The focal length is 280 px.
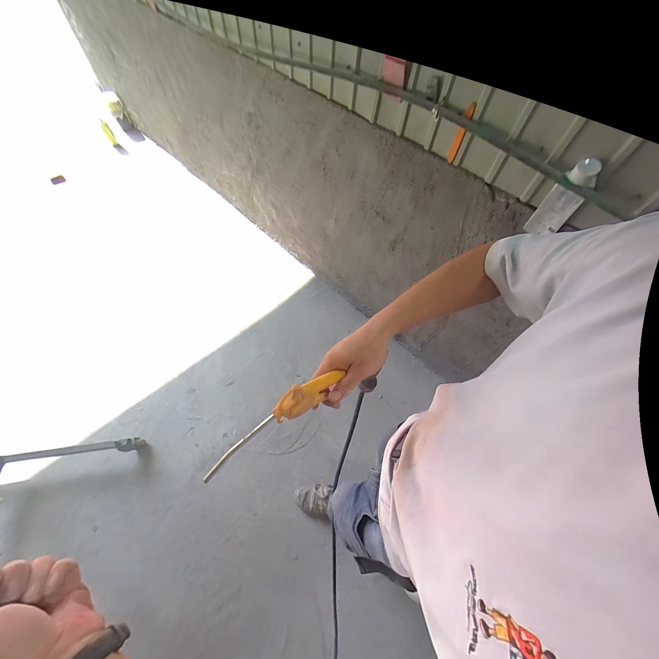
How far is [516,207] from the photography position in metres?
0.85

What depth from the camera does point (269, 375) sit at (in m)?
1.56

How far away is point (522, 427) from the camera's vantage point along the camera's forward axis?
8.77 inches

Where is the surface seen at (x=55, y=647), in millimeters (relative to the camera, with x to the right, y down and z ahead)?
(-213, 247, 217)

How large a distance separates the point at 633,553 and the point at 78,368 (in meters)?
2.58

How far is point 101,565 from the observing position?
3.601ft

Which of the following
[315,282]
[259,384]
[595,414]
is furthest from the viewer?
[315,282]

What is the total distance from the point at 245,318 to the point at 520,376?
2266 mm

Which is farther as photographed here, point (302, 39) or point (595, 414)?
point (302, 39)

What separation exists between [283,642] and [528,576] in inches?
49.77

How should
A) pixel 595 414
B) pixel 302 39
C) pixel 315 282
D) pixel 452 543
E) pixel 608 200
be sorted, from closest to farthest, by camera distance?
1. pixel 595 414
2. pixel 452 543
3. pixel 608 200
4. pixel 302 39
5. pixel 315 282

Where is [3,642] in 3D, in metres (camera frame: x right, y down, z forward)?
(-0.241, 0.231, 0.207)

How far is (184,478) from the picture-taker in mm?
1258

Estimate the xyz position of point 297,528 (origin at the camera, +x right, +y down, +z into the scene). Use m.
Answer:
(-0.136, 0.837, 1.174)

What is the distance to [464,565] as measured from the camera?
239 mm

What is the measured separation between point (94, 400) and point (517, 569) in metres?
2.51

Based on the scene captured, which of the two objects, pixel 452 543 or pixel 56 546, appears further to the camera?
pixel 56 546

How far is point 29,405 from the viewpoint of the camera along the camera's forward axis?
1692 millimetres

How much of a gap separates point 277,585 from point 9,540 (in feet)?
3.61

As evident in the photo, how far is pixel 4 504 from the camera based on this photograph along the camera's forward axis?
116.9cm

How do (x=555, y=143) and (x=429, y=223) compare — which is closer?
(x=555, y=143)

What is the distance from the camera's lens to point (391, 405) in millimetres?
1513

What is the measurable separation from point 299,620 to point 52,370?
2087mm
